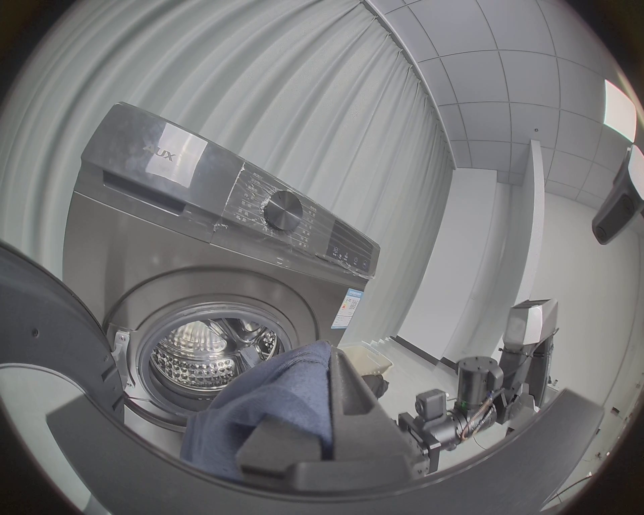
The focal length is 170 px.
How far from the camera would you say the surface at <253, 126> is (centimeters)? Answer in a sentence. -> Seen from the camera, the surface at <253, 126> lies at a depth of 63.2 centimeters.
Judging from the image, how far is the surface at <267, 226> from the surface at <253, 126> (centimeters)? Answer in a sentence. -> The direct distance between the surface at <267, 226> and the surface at <253, 126> works out to 69.4 centimeters.
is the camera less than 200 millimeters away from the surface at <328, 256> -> No.
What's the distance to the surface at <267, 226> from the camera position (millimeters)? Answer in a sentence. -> Looking through the camera, the surface at <267, 226> is about 247 millimeters away.
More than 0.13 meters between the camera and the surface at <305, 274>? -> Yes.
